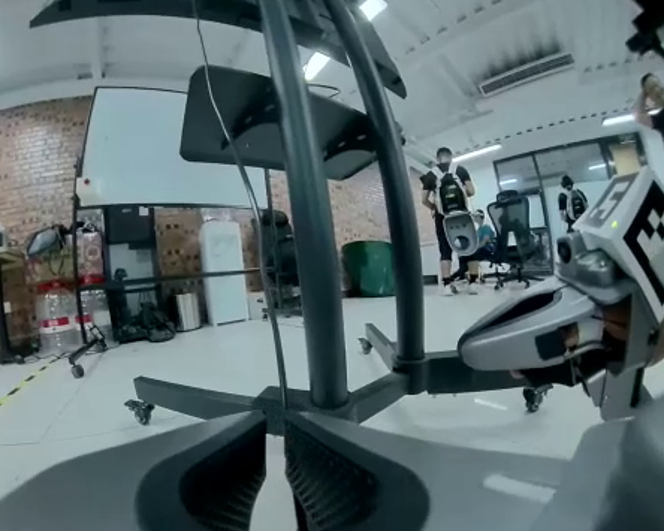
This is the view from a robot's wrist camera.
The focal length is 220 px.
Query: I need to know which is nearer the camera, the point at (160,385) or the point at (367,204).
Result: The point at (160,385) is nearer the lens.
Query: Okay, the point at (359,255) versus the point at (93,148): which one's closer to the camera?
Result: Closer: the point at (93,148)
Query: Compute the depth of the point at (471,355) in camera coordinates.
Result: 15.6 cm from the camera.
